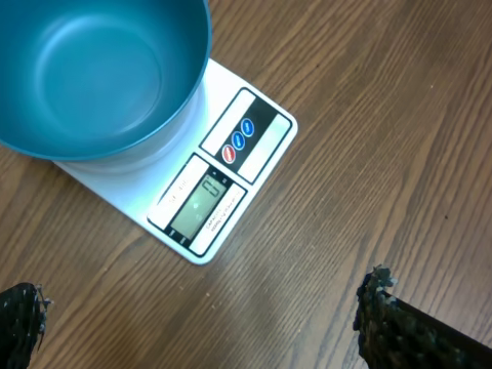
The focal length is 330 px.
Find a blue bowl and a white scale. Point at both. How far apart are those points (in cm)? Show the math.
Blue bowl: at (73, 72), depth ~ 26.7 cm
White scale: at (182, 182), depth ~ 27.1 cm
Offset across the image ~ 12.6 cm
Depth offset = 27.1 - 26.7 = 0.4 cm
Total distance = sqrt(offset across the image**2 + depth offset**2) = sqrt(12.6**2 + 0.4**2) = 12.6 cm
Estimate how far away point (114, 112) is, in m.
0.26
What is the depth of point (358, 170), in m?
0.30
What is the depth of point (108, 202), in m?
0.27
